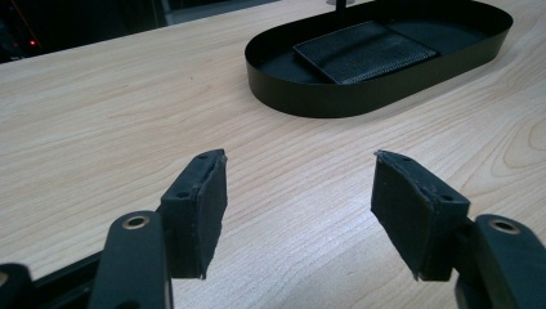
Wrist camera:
Work out how far the spot at pixel x=250, y=254 is from the camera's viewpoint.
Answer: Approx. 5.8 inches
Depth difference? the spot at pixel x=299, y=133 vs. the spot at pixel x=196, y=177.
Answer: Approx. 5.5 inches
What's the z-distance of the spot at pixel x=388, y=271 from the camera?
Answer: Approx. 5.3 inches
I'm wondering how far the spot at pixel x=388, y=271 is from the spot at pixel x=299, y=133.
Answer: Approx. 4.6 inches
If I drew a straight line from the spot at pixel x=250, y=254 to the spot at pixel x=280, y=65, how long would it be?
Answer: Approx. 8.6 inches
More than 5 inches between the camera and the spot at pixel x=89, y=215?
Answer: Yes
How far is the spot at pixel x=280, y=65 from me, looking through this camera?
Answer: Approx. 11.9 inches
Guess how far the spot at pixel x=272, y=189 is from the lens.
Answer: Approx. 7.0 inches
